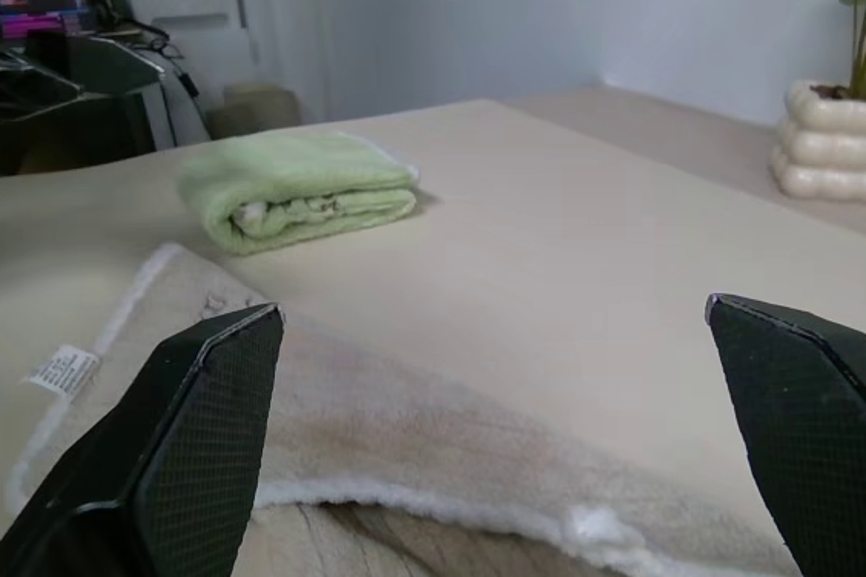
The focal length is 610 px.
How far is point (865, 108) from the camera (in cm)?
45.2
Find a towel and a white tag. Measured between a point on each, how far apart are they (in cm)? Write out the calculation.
Towel: at (266, 191), depth: about 40.8 cm
White tag: at (71, 364), depth: about 30.7 cm
Gap in the image plane: about 12.7 cm
Depth gap = 40.8 - 30.7 = 10.1 cm
Distance = sqrt(gap in the image plane^2 + depth gap^2) = sqrt(12.7^2 + 10.1^2) = 16.2 cm
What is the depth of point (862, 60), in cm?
46.9
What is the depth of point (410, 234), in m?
0.441
